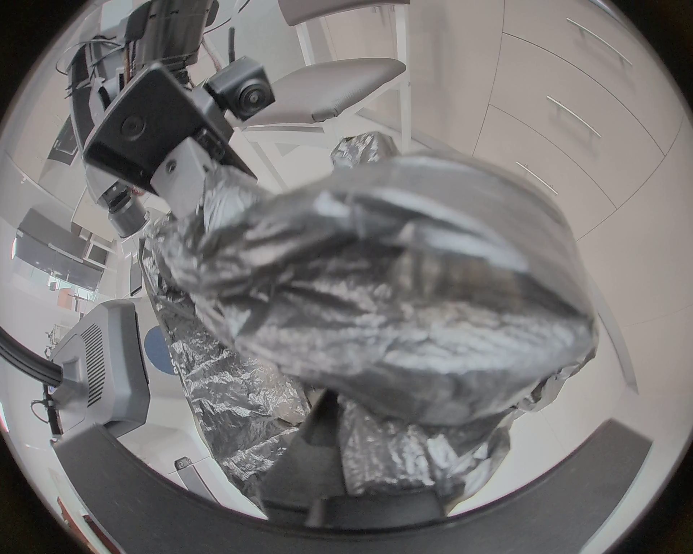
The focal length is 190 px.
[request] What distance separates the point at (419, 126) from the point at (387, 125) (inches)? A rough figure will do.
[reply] 12in or so.
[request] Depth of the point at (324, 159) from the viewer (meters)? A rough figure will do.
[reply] 0.84m from the camera.
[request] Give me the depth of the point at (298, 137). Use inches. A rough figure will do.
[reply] It's about 13in away.
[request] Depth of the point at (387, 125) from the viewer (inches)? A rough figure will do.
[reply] I'd estimate 32in.
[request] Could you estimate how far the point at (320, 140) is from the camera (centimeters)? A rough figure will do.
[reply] It's about 32cm away.
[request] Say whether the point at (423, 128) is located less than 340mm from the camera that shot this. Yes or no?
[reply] no
